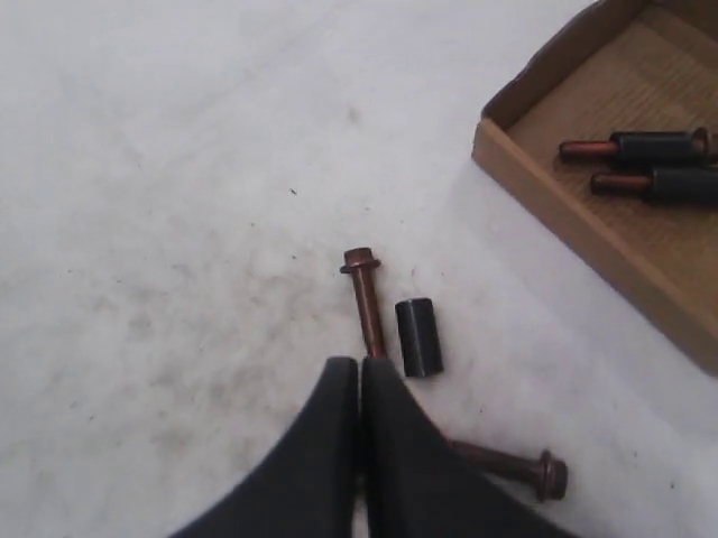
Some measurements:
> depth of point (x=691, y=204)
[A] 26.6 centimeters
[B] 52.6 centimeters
A
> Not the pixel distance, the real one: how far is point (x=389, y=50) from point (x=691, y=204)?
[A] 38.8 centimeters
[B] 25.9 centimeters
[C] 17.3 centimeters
C
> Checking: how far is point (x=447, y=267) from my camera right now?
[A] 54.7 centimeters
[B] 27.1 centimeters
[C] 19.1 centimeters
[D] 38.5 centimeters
B
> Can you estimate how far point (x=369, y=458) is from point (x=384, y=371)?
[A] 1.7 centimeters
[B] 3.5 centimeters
A
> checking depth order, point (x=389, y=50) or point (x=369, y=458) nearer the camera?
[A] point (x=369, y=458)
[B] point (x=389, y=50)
A
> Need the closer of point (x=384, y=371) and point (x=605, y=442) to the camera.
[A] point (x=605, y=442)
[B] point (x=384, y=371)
B
